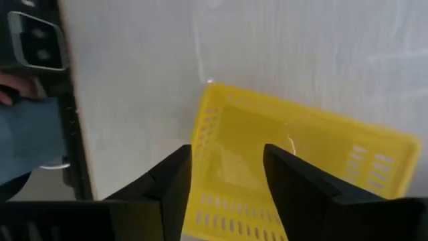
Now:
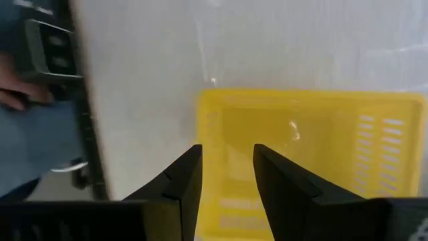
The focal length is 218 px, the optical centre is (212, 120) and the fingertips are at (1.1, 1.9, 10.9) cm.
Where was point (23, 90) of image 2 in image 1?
[9, 83]
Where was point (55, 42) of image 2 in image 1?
[38, 35]
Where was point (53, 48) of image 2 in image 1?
[38, 41]
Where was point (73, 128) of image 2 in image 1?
[57, 123]
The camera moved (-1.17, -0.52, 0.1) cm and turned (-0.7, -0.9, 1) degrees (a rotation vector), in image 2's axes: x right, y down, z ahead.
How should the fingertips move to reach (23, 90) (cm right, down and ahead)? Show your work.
Same point in image 1: (9, 83)
Lens distortion: small, but the point shifts too little to triangulate reliably
Depth by eye ≈ 18.6 cm
Right of the camera ≈ -16.4 cm
Down from the camera ≈ -2.6 cm
Offset = (right, down, depth) - fingertips = (-16.4, -2.6, 18.6) - (1.1, 1.9, 10.9) = (-17.5, -4.5, 7.7) cm
Between the fingers? no
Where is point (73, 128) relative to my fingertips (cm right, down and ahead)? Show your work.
Same point in image 1: (57, 123)
Lens distortion: small
Without the rotation = (57, 123) rotated by (0.7, 0.9, -1) degrees = (62, 123)
Shift in x = 62 - 73 = -11 px
Pixels from centre = 62 - 212 = -150 px
Depth = (focal length · move right - pixels from centre · move ahead) / shift = (218 · (-1.17) - (-150) · 0.1) / (-11) = (-255.06 - (-15)) / (-11) = -240.06 / (-11) = 21.8 cm
Right of the camera ≈ -14.1 cm
Down from the camera ≈ 0.8 cm
Offset = (right, down, depth) - fingertips = (-14.1, 0.8, 21.8) - (1.1, 1.9, 10.9) = (-15.2, -1.1, 10.9) cm
Between the fingers? no
